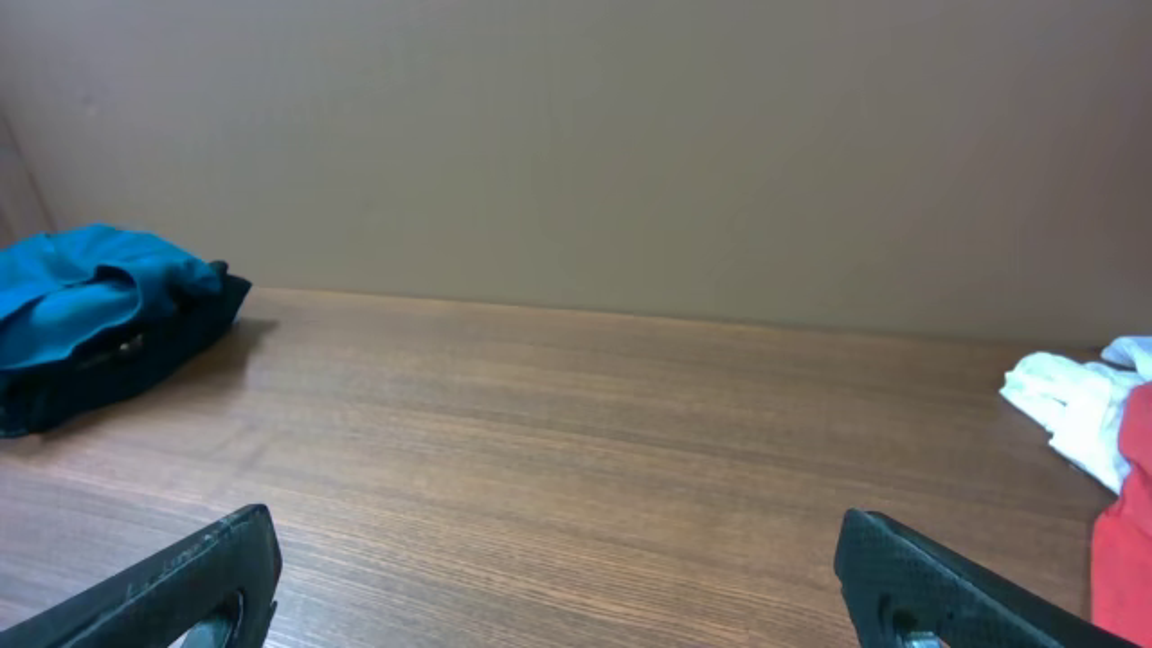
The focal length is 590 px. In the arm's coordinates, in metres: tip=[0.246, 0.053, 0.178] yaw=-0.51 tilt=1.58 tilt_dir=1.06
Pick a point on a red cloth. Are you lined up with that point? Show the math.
Red cloth: at (1122, 537)
Spot straight below the gripper: below the image
Offset right in the image ≈ 0.296 m
Offset up in the image ≈ 0.176 m
Image right, in the arm's axes = (cos(yaw), sin(yaw)) = (cos(-0.51), sin(-0.51)) = (0.873, -0.488)
Image up, in the arm's axes = (-sin(yaw), cos(yaw)) = (0.488, 0.873)
Move = offset right × image right + offset up × image up = 0.296 × (0.873, -0.488) + 0.176 × (0.488, 0.873) = (0.344, 0.009) m
New position = tip + move = (0.246, 0.053) + (0.344, 0.009) = (0.590, 0.062) m
Length of the move = √(0.344² + 0.009²) = 0.344 m
Lined up (within 0.02 m)? 0.344 ≥ 0.02, so no
